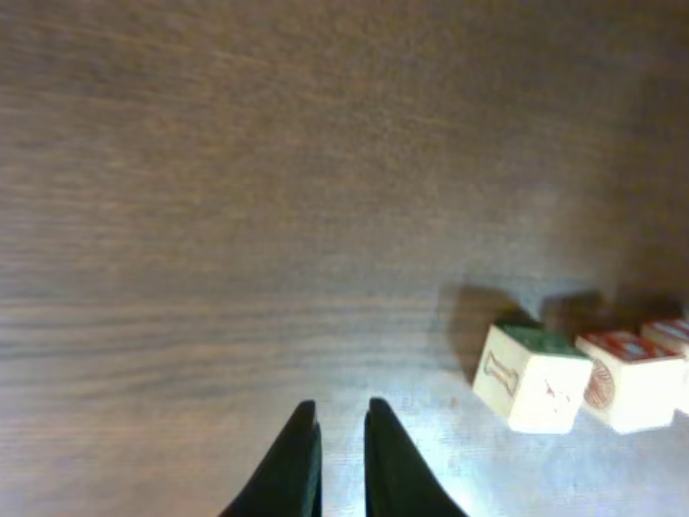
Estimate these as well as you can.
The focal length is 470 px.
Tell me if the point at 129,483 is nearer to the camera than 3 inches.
No.

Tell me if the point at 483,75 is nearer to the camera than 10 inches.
Yes.

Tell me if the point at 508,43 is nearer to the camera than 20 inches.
Yes.

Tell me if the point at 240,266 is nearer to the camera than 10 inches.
Yes.

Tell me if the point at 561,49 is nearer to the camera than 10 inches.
Yes.

